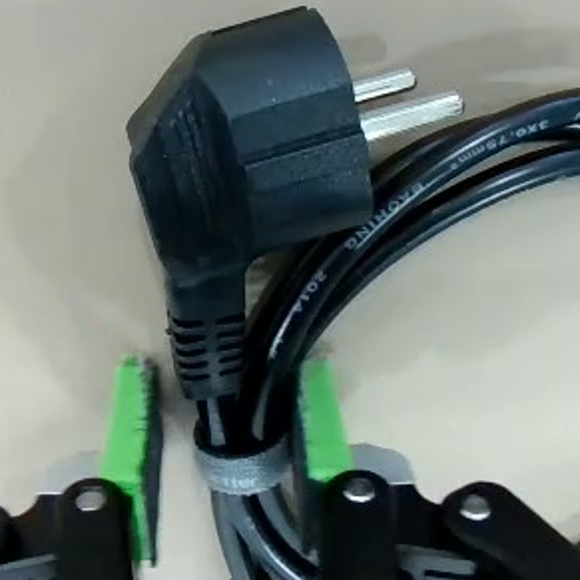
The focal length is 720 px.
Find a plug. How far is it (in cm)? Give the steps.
Location: (252, 138)
Opposite edges: (144, 104), (312, 238)
Size in the image = sqrt((312 - 144)^2 + (238 - 104)^2) = 215 px
Physical size ≈ 3.3 cm
Depth = focal length * physical size / size in the image = 720 * 3.3 / 215 = 11.1 cm
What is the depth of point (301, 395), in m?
0.13
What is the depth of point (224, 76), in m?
0.10
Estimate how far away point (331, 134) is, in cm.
10.1
